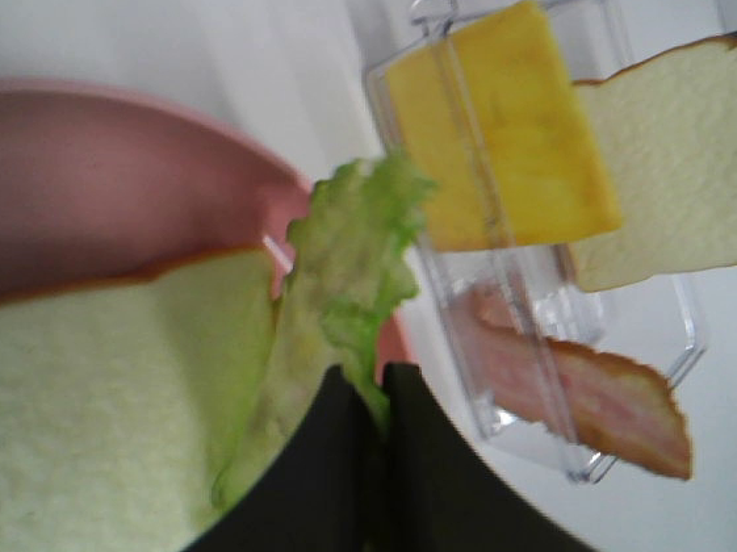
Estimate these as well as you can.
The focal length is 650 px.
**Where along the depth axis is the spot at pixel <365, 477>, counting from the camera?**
Along the camera's viewing axis, the spot at pixel <365, 477> is 10.4 centimetres out.

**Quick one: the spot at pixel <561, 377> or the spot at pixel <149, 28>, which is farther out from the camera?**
Seen from the camera, of the spot at pixel <149, 28> and the spot at pixel <561, 377> the further one is the spot at pixel <561, 377>.

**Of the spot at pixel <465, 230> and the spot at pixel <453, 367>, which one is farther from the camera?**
From the camera's viewpoint, the farther of the spot at pixel <453, 367> and the spot at pixel <465, 230> is the spot at pixel <453, 367>.

